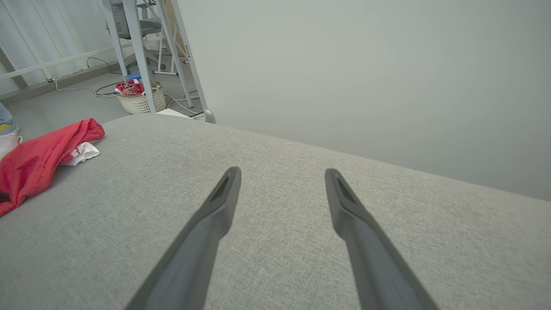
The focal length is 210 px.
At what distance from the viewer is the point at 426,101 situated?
0.389m

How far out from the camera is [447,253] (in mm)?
172

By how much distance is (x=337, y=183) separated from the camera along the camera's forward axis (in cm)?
9.5

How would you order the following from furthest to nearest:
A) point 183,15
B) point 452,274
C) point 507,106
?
point 183,15 > point 507,106 > point 452,274

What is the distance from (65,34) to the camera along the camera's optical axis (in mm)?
2179

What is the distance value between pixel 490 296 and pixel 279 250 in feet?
0.523

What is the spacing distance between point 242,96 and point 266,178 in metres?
0.431

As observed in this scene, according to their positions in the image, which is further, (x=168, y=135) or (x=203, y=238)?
(x=168, y=135)

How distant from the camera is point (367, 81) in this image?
42.5 cm

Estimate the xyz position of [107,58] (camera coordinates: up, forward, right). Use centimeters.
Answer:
(121.1, 257.3, -210.5)

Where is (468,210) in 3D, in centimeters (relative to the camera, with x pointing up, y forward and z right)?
(-5.8, 21.1, 19.9)

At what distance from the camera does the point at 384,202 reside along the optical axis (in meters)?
0.224

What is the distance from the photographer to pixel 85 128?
0.345m

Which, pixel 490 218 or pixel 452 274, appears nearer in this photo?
pixel 452 274

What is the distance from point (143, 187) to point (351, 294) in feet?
0.845

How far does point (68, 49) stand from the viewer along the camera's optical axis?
7.365ft

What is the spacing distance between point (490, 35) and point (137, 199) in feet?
1.771

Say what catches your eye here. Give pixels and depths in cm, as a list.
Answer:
- grey fabric-covered table (275, 181): 25.7 cm
- laundry basket (139, 100): 129.0 cm
